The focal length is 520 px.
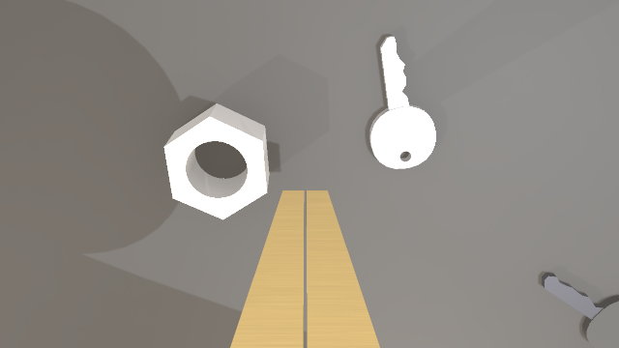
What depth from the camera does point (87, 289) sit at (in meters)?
0.207

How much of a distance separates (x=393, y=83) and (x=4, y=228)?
6.10 inches

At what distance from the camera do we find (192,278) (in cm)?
20.7

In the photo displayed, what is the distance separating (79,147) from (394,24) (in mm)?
118

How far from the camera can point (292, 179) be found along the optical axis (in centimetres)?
19.2

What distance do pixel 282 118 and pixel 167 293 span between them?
88 mm

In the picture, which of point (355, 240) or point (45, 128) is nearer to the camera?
point (45, 128)

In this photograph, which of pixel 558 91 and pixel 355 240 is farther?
pixel 355 240

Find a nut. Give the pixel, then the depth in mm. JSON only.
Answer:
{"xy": [210, 187], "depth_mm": 182}

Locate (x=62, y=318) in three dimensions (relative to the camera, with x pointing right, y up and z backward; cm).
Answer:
(-10.2, -6.0, -21.2)

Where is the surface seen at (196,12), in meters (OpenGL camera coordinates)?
(-0.037, 0.053, -0.168)

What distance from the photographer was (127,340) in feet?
0.714

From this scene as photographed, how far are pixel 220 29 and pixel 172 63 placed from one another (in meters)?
0.020

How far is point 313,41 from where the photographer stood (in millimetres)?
173

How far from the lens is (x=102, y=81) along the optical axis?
17.6 cm

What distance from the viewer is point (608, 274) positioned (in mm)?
212

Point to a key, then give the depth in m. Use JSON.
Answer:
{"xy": [399, 119], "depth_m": 0.180}

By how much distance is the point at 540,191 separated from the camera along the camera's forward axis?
197mm

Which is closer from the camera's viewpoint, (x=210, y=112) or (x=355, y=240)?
(x=210, y=112)
